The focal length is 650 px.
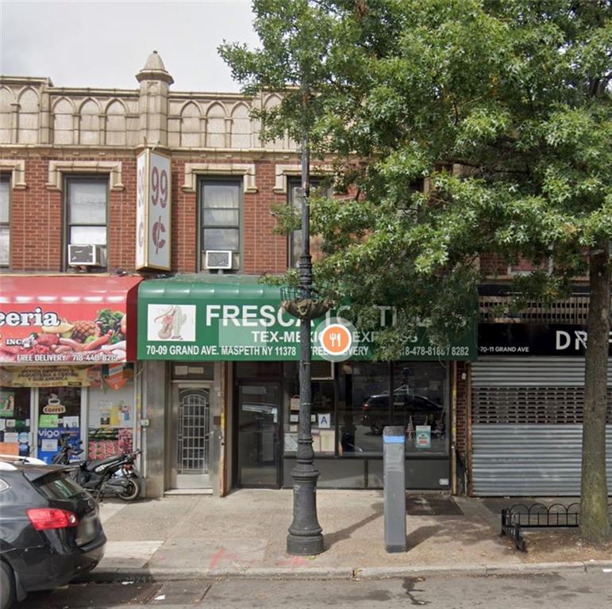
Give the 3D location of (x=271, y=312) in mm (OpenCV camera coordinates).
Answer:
(-572, 126, 10891)

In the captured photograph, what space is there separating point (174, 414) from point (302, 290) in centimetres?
469

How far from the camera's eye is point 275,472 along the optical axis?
1210 centimetres

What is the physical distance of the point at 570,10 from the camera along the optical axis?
328 inches

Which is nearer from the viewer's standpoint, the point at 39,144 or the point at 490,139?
the point at 490,139

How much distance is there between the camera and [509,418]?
38.4ft

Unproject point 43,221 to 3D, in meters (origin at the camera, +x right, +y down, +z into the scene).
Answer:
(-4.76, -1.50, 11.77)

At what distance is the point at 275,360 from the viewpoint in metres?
11.0

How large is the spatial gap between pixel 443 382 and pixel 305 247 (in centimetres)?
488

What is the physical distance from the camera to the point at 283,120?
9008mm

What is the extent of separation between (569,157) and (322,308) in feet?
11.4

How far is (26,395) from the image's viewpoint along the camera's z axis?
38.4 ft

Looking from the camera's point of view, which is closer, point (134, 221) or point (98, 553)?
point (98, 553)

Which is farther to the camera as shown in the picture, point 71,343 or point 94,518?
point 71,343

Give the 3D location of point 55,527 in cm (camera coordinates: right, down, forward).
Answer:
(-240, 214, 621)

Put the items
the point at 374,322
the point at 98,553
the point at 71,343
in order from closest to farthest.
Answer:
1. the point at 98,553
2. the point at 374,322
3. the point at 71,343

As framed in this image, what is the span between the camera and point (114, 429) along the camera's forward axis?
11742 mm

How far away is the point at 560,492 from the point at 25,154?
11.4 metres

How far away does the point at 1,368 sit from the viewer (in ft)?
38.1

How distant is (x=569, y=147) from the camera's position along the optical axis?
729cm

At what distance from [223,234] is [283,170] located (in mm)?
1628

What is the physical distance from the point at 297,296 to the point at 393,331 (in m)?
1.68

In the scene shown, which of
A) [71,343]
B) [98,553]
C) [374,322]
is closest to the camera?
[98,553]
